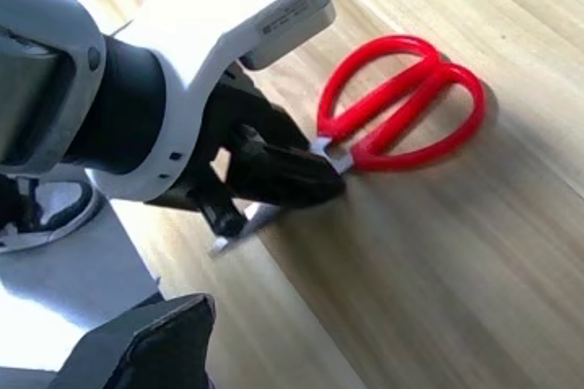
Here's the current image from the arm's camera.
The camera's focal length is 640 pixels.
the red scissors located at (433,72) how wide 9.4 cm
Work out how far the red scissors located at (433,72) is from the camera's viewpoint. 36.5 cm
